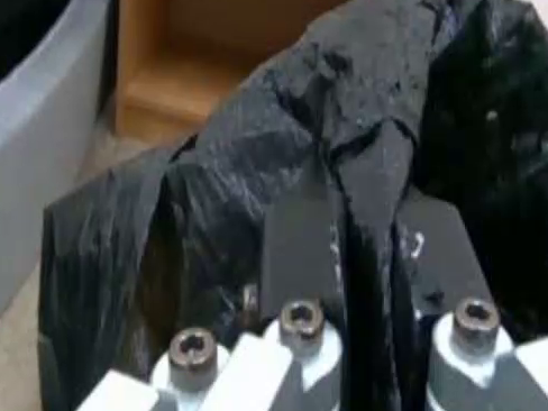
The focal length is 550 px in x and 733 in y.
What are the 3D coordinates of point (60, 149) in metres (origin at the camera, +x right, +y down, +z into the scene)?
(-0.281, -0.056, 0.738)

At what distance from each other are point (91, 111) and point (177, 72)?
0.23 meters

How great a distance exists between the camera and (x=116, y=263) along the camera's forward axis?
14.4 cm

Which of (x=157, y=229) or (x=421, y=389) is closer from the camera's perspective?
(x=421, y=389)

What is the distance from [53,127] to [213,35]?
0.57 m

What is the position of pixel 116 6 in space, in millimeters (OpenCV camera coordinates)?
(-272, -260, 961)

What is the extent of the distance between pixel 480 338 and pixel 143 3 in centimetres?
96.7

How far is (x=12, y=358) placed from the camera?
2.043 ft

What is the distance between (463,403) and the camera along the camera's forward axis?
84 millimetres

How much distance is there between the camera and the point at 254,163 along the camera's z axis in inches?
5.37

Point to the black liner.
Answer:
[450, 127]

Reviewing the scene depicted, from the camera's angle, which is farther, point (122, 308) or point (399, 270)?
point (122, 308)

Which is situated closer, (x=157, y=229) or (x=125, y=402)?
(x=125, y=402)

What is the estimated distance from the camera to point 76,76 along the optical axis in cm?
77.7

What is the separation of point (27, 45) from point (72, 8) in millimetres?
117

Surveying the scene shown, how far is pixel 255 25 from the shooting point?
47.03 inches

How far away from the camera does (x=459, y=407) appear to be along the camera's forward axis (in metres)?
0.09

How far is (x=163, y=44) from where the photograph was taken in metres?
1.14
